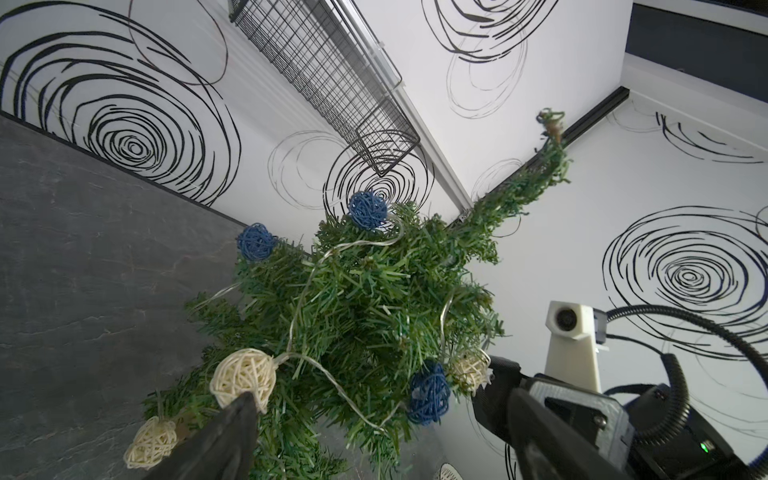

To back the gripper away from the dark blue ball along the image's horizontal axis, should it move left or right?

right

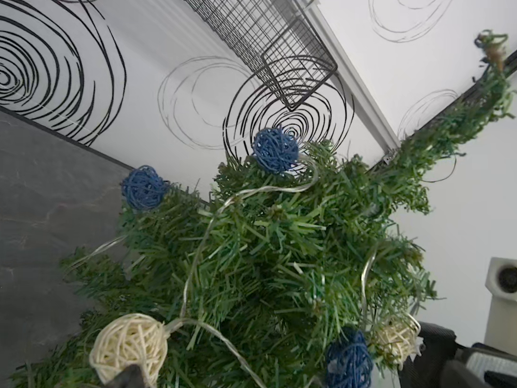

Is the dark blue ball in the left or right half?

left

